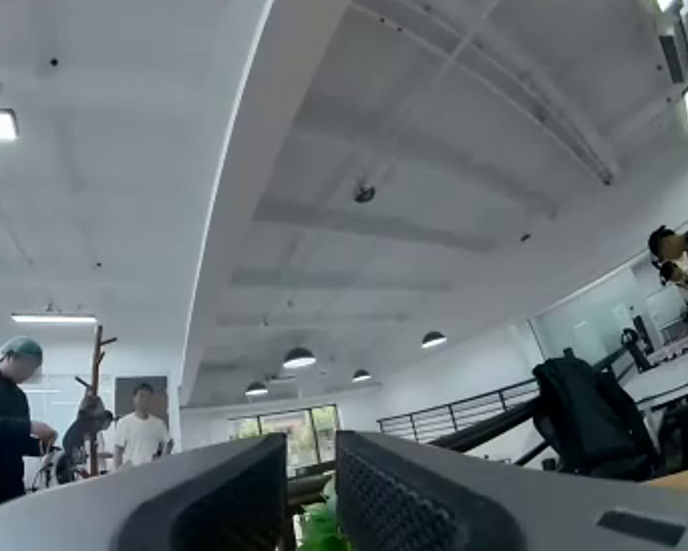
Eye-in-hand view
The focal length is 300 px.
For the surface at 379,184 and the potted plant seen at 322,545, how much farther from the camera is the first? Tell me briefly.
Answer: About 10.1 feet further away.
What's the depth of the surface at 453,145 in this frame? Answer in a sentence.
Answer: That's 10.5 feet.
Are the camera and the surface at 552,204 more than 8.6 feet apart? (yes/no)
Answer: yes
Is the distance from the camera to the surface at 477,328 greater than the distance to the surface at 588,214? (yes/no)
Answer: yes
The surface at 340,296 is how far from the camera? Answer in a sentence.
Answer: The camera is 18.4 feet from the surface at 340,296.
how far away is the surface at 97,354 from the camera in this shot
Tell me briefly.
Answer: Roughly 3.5 feet.
